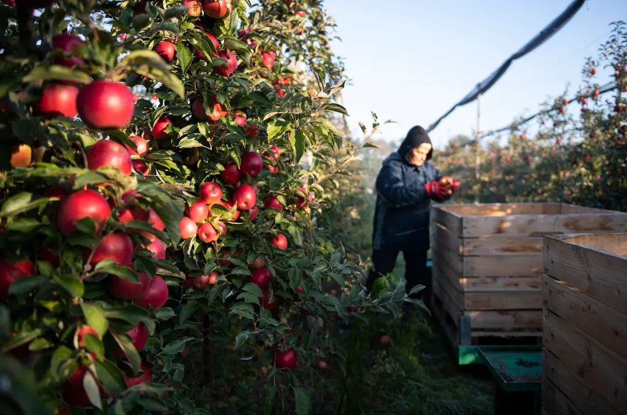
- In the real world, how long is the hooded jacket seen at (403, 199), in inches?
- 37.5in
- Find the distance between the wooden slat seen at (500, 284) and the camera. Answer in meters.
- 3.312m
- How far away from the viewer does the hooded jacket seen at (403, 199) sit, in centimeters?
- 407.0cm
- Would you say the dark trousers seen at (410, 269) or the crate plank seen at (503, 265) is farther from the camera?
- The dark trousers
